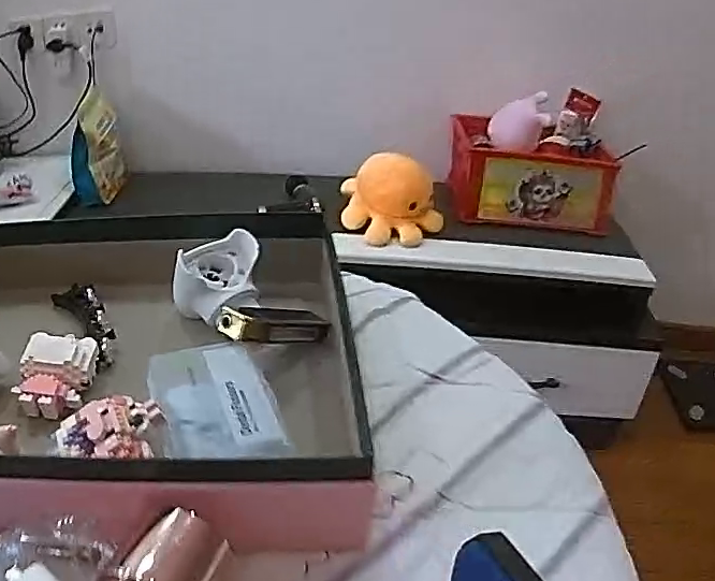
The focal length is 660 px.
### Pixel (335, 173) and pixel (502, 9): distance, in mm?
Roughly 531 mm

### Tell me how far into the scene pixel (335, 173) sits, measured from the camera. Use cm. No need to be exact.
Roughly 147 cm

